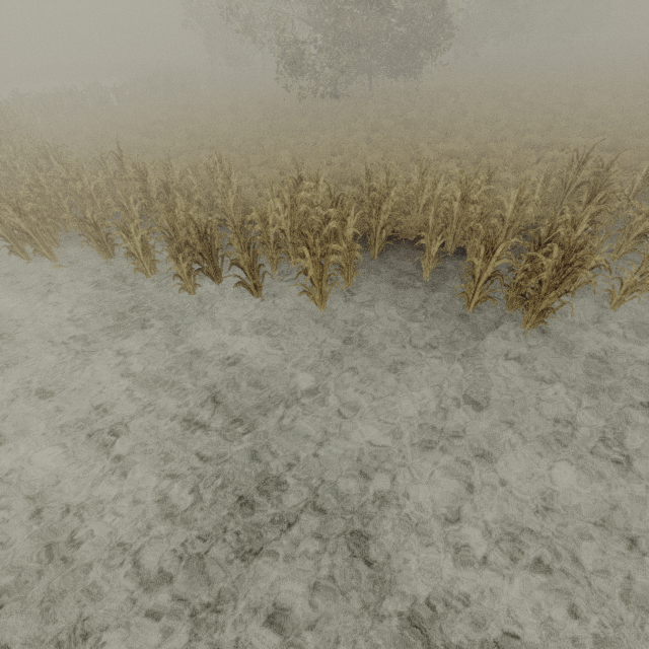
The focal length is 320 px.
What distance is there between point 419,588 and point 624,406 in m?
4.19

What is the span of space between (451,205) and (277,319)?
4.83 m

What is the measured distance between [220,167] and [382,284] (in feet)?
21.7

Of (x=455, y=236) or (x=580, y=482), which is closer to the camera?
(x=580, y=482)

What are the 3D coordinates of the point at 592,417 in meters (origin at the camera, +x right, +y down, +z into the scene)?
(4.04, 1.40, 4.89)

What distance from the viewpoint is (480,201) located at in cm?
743

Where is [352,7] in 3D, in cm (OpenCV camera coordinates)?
(128, -1452, 1487)

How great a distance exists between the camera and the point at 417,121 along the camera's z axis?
16125mm

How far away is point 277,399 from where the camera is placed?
17.6 feet

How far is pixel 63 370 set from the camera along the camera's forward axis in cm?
607

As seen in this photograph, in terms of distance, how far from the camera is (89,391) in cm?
568

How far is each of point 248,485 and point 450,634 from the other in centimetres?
273

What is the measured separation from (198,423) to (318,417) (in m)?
1.91

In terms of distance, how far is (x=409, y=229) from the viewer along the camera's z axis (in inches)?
335

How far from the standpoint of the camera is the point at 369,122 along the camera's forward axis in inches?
638

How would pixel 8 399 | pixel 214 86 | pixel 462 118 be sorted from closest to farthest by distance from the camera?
pixel 8 399 < pixel 462 118 < pixel 214 86

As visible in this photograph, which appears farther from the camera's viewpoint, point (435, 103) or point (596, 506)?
point (435, 103)

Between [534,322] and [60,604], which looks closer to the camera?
[60,604]

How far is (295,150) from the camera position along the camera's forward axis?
14.3 metres

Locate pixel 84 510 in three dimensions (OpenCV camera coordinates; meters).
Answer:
(-3.16, 2.46, 4.28)

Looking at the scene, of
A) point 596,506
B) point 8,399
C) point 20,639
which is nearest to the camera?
point 20,639

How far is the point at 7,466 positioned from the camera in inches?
188

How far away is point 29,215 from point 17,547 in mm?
7265
